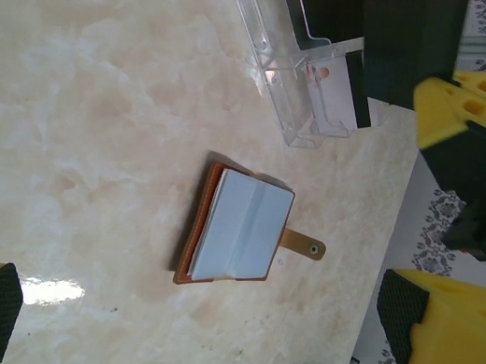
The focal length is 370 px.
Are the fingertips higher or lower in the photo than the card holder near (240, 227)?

Lower

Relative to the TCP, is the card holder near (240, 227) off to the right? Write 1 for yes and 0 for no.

1

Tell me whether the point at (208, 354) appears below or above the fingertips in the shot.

Below

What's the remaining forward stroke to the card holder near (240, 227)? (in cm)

Around 20.4 centimeters

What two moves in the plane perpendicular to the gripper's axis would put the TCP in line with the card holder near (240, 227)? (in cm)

Right: 3.8 centimeters; down: 14.0 centimeters

